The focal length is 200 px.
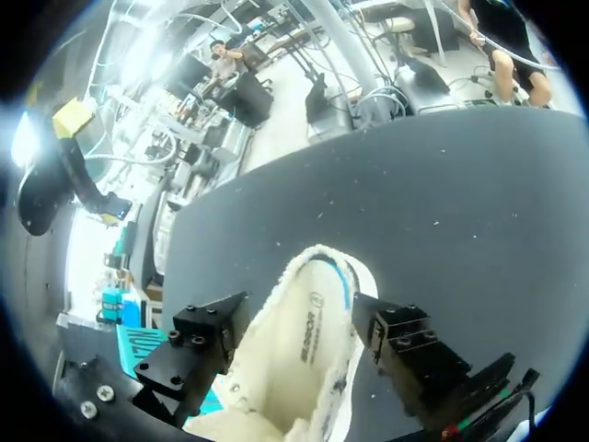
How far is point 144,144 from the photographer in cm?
243.8

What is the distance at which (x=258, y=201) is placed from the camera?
28.3cm

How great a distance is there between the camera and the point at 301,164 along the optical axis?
0.830ft

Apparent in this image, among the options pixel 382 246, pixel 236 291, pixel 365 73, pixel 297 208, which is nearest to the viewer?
pixel 382 246

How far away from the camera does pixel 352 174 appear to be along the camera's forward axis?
0.661ft

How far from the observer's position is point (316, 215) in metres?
0.214

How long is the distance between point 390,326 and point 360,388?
0.131m

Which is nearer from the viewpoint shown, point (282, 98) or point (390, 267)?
point (390, 267)

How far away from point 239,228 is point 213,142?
5.595 ft

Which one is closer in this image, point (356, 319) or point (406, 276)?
point (356, 319)

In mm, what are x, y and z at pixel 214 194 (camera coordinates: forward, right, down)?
(385, -183, -70)

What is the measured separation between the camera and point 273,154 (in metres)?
1.584

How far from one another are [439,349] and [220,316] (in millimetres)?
87

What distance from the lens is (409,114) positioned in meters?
0.721

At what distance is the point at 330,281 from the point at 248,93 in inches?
84.44

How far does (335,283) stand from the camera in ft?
0.445

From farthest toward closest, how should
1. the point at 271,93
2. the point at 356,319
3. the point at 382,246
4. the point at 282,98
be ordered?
the point at 271,93, the point at 282,98, the point at 382,246, the point at 356,319

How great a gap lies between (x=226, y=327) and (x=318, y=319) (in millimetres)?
85

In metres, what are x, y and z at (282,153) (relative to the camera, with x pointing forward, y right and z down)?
(1.521, -0.150, -0.609)

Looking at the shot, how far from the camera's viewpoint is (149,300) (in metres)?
0.863

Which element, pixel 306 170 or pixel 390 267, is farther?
pixel 306 170

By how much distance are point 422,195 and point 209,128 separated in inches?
78.88

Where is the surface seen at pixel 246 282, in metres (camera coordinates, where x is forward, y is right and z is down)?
(0.249, -0.073, 0.074)
